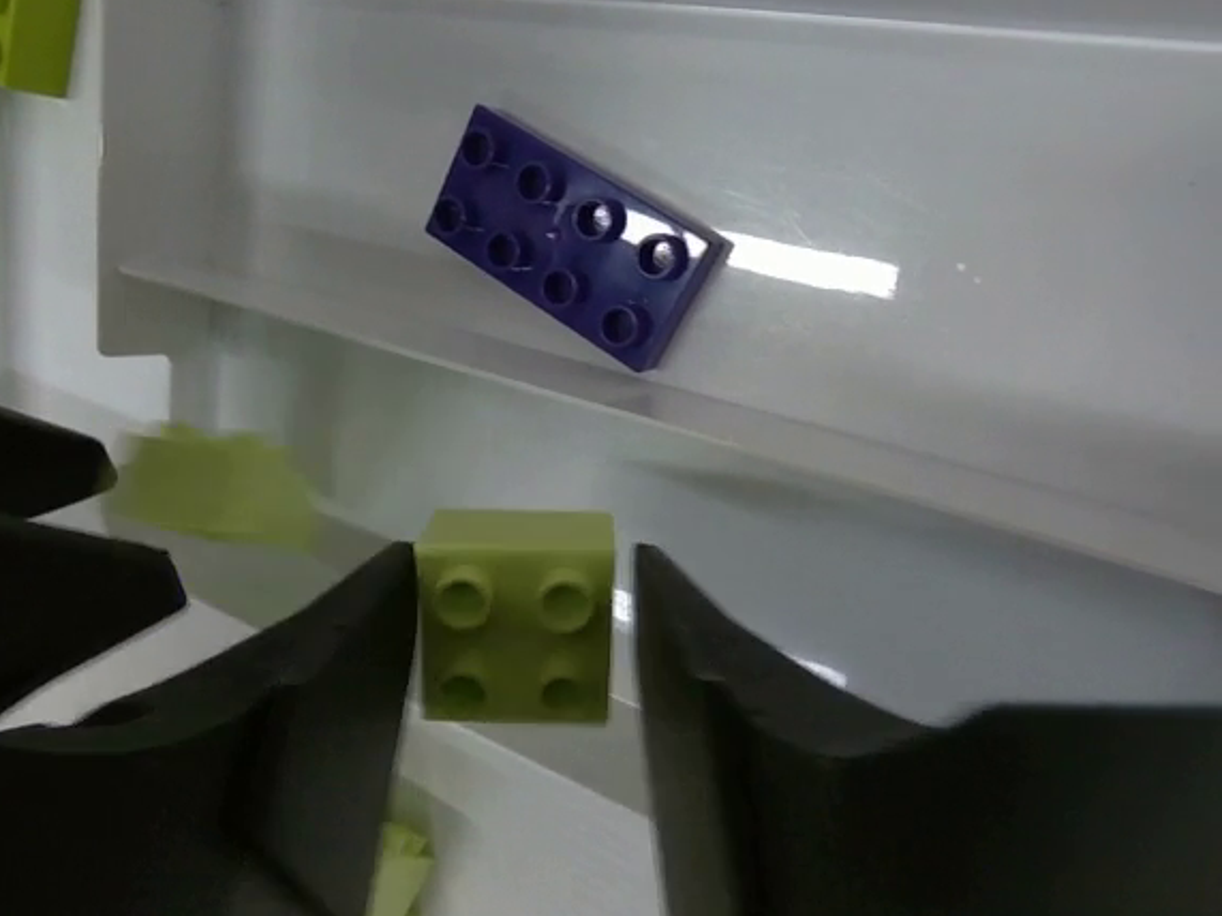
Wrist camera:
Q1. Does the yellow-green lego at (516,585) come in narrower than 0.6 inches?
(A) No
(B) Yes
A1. (A) No

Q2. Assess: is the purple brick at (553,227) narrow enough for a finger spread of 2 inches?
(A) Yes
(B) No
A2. (A) Yes

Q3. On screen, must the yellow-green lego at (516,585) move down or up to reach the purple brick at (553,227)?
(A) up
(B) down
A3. (A) up

